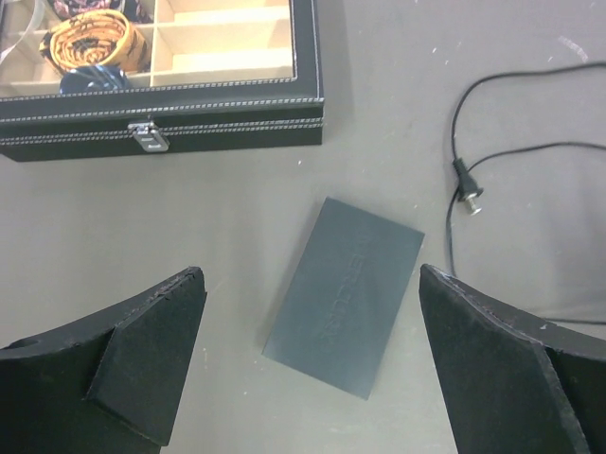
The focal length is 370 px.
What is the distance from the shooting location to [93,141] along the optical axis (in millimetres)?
363

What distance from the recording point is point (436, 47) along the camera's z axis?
1.383ft

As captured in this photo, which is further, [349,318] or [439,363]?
[349,318]

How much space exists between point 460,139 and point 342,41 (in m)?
0.177

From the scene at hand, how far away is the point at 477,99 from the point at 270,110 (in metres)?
0.235

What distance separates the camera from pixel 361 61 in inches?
16.53

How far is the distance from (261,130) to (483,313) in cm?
30.4

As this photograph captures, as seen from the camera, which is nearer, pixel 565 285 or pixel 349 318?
pixel 349 318

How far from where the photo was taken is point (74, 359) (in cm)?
7.0

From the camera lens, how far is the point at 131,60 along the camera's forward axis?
365 mm

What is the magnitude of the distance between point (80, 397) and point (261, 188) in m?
0.324

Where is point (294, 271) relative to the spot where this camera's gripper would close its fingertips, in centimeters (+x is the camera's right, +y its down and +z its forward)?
(-1.5, 2.5, 21.6)

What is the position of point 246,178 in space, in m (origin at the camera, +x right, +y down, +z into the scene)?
(-0.064, -0.052, 0.390)

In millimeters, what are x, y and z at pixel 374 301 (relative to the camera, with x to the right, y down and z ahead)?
(60, 66, 331)

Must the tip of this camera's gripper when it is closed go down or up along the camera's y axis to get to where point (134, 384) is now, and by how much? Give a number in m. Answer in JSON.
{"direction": "down", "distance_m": 0.021}

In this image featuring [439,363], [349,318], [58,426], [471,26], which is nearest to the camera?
[58,426]

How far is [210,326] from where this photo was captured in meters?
0.355

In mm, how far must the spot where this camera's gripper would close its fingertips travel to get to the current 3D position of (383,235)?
209

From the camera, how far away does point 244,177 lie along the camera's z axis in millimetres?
390

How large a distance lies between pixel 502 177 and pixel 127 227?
0.392 meters

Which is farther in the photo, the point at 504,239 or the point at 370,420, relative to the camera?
the point at 504,239

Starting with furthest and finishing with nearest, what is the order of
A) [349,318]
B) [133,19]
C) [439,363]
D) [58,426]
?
1. [133,19]
2. [349,318]
3. [439,363]
4. [58,426]

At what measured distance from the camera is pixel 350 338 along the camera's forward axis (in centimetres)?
32.4

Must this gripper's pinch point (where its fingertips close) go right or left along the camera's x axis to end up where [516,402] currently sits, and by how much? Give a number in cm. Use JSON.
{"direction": "right", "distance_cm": 4.3}

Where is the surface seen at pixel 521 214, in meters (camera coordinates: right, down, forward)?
(0.216, -0.014, 0.372)

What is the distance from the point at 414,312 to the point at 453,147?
0.585ft

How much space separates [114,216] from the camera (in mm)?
384
